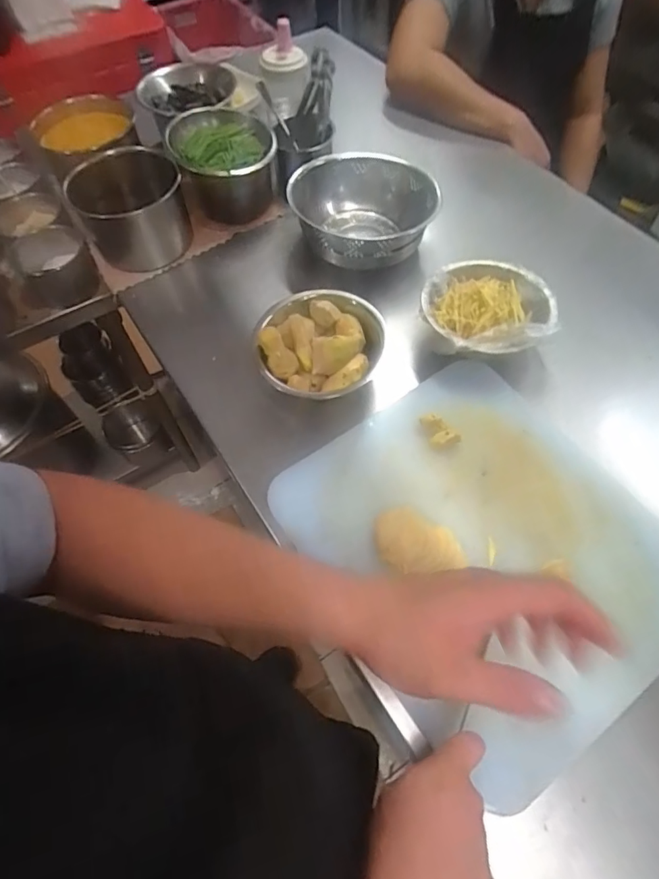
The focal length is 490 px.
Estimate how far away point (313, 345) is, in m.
0.612
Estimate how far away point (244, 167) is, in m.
0.761
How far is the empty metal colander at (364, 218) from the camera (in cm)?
78.6
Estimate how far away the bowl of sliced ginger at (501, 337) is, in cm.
65.8
